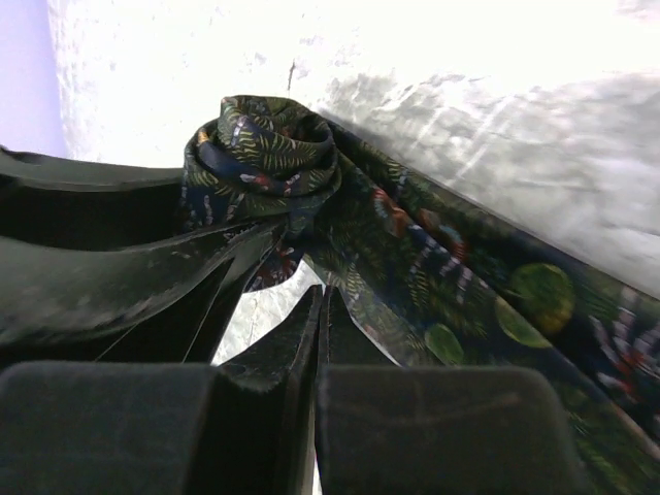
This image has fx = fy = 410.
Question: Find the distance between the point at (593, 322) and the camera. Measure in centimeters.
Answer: 10.1 centimeters

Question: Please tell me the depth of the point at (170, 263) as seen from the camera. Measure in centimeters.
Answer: 9.7 centimeters

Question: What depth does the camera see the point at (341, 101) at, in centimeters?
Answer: 16.0 centimeters

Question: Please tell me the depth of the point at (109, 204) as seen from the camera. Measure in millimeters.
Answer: 114 millimeters

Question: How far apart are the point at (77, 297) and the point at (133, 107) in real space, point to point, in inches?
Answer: 12.6 inches

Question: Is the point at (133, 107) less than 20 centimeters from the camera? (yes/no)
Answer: no

